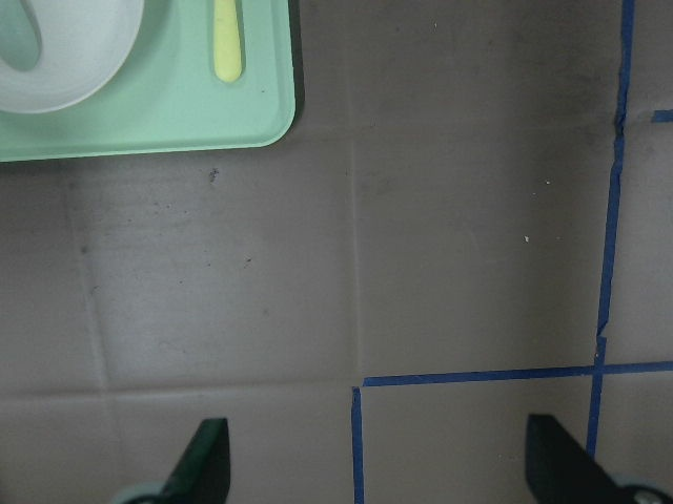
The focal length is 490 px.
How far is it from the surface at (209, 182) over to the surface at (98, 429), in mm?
275
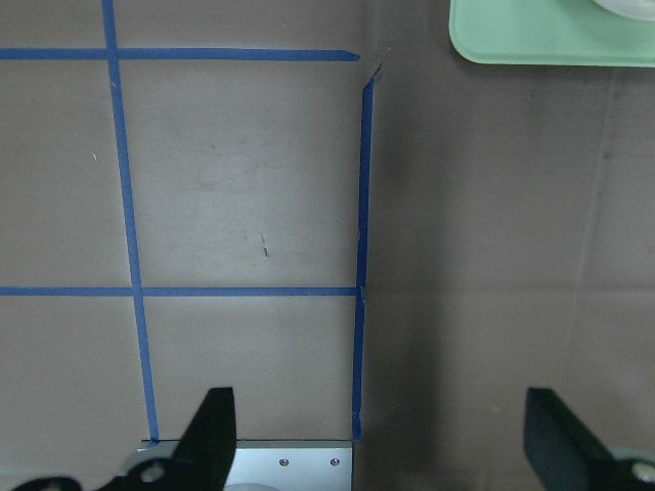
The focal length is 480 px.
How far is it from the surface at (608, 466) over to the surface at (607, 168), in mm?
466
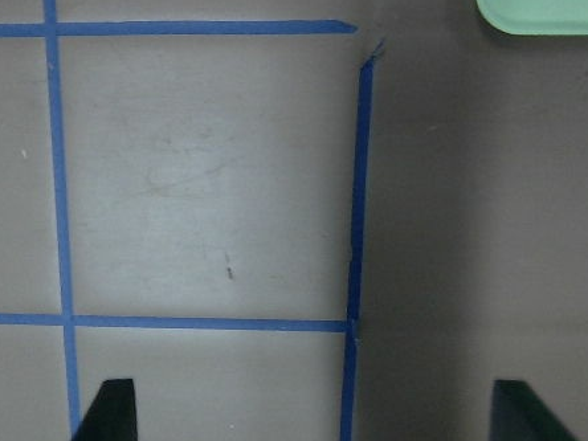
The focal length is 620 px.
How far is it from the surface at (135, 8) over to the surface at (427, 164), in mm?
252
